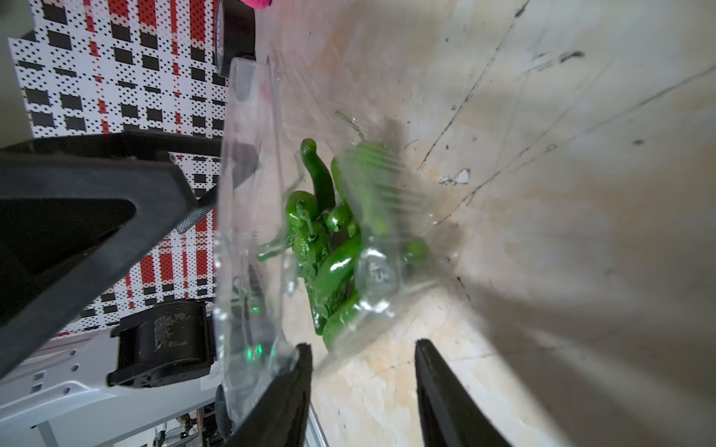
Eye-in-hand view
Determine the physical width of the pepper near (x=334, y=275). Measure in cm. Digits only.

1.5

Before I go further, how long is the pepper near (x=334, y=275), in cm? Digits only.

3.8

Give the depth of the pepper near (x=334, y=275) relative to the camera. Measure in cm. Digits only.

11.6

